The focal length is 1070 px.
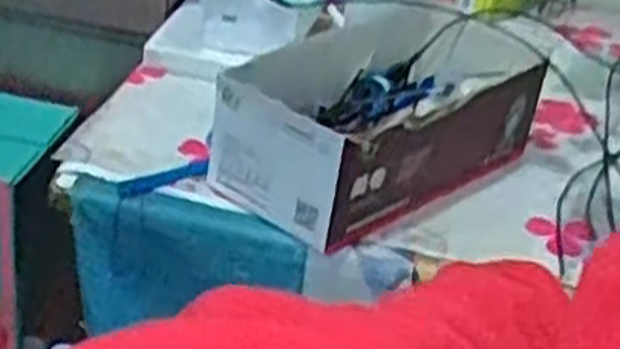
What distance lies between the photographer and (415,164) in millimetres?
775

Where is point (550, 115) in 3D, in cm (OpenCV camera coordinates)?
(21.7, -5.3, 99.6)

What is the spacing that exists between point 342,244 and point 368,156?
84mm

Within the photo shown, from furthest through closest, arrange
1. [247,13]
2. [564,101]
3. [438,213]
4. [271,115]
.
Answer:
1. [564,101]
2. [247,13]
3. [438,213]
4. [271,115]

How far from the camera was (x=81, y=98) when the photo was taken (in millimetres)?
1011

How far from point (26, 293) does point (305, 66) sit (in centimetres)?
35.4

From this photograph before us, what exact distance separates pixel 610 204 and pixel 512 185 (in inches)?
2.98

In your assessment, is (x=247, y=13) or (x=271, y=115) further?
(x=247, y=13)

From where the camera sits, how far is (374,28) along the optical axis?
0.90 m

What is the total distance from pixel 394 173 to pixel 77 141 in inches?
9.93

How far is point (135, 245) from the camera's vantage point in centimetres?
79.0

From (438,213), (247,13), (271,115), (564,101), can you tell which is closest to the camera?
(271,115)

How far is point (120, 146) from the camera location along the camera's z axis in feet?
2.71

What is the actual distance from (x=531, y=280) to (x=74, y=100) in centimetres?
72.2

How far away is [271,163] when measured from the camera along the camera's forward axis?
0.74 m

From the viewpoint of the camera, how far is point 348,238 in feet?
2.56

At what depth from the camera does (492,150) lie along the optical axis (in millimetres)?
895

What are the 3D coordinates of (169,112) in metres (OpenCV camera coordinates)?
(-0.121, -0.053, 0.920)

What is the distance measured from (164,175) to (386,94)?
197mm

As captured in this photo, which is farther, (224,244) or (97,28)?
(97,28)

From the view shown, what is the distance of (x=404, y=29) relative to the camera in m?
0.89

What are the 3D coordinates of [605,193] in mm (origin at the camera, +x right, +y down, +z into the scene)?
(231, 16, 862)
